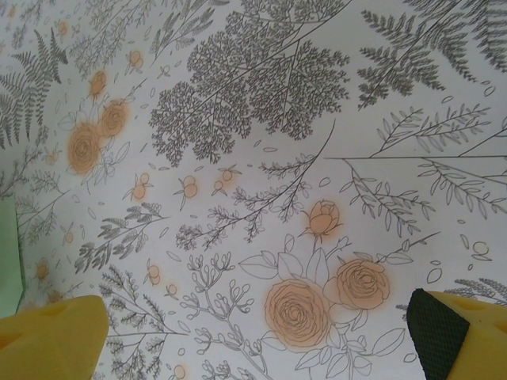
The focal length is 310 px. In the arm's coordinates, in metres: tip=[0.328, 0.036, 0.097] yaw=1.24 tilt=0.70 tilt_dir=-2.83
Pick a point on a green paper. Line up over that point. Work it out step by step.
Green paper: at (11, 281)
Where the gripper would land: (327, 268)
Offset right in the picture ≈ -0.310 m
Offset up in the picture ≈ -0.029 m
Picture right, in the arm's axes = (cos(yaw), sin(yaw)) = (cos(1.24), sin(1.24)) = (0.325, 0.946)
Picture up, in the arm's axes = (-sin(yaw), cos(yaw)) = (-0.946, 0.325)
Move = offset right × picture right + offset up × picture up = -0.310 × (0.325, 0.946) + (-0.029) × (-0.946, 0.325) = (-0.073, -0.303) m
New position = tip + move = (0.328, 0.036) + (-0.073, -0.303) = (0.255, -0.267) m
Length of the move = √((-0.073)² + (-0.303)²) = 0.312 m
Lined up to begin with (within 0.02 m)? 0.312 ≥ 0.02, so no
